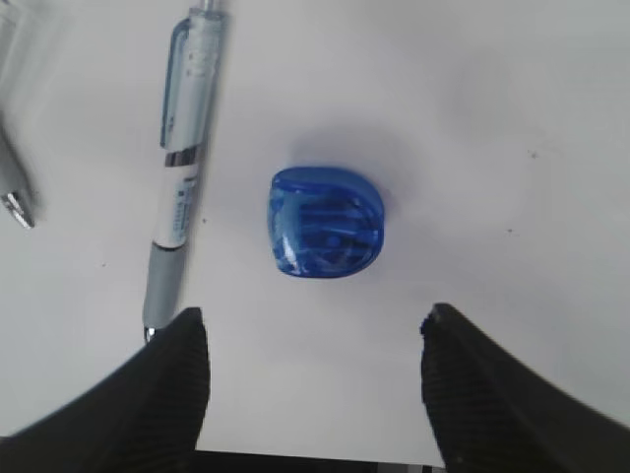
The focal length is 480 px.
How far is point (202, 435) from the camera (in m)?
0.235
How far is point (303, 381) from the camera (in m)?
0.211
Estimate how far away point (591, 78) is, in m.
0.145
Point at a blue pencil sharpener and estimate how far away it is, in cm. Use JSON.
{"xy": [327, 212], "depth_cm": 15.8}
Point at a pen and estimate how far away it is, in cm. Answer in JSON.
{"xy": [195, 41], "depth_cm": 15.0}
